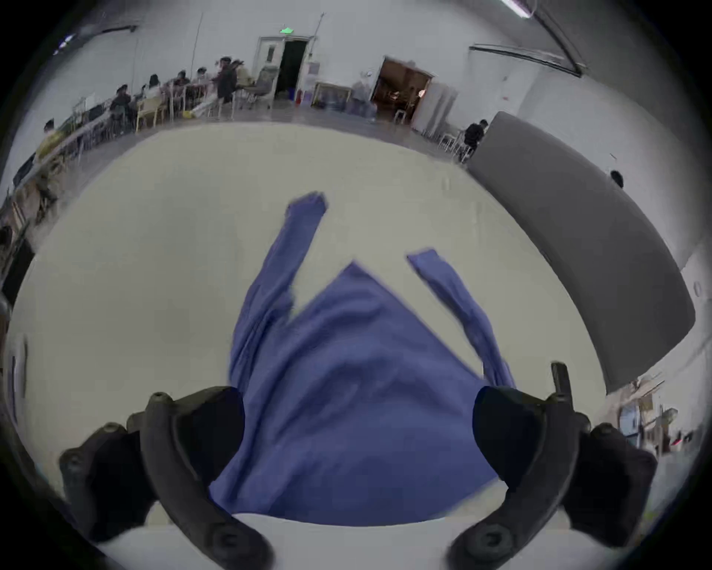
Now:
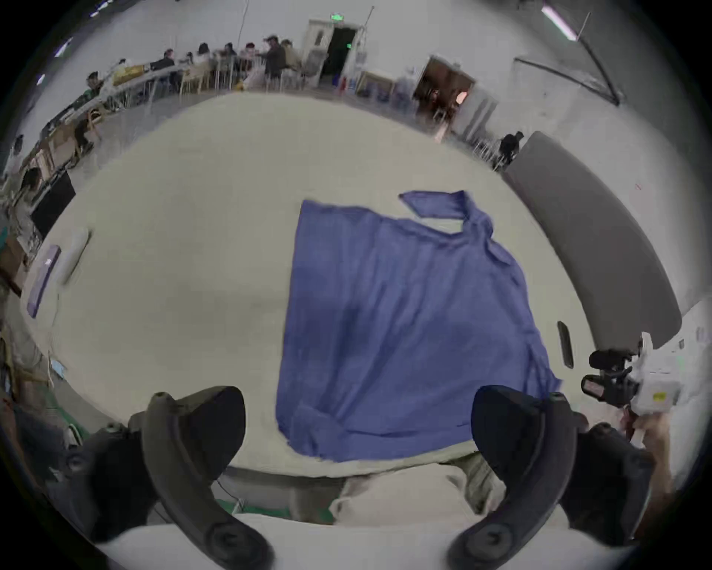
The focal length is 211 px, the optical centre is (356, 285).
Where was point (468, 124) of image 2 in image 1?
[429, 120]
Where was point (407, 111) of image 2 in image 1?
[365, 115]
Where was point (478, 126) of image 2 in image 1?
[440, 120]
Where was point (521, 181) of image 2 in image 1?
[493, 172]
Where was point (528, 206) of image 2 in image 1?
[507, 201]
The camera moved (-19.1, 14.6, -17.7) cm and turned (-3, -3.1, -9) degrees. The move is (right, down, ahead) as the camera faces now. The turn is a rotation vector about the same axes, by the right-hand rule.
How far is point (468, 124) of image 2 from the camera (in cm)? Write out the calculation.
Match in image 1: (429, 120)
Lens distortion: too large to triangulate
Estimated depth ≈ 435.1 cm
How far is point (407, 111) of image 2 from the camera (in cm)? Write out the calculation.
Match in image 1: (365, 115)
Lens distortion: too large to triangulate
Estimated depth ≈ 439.0 cm
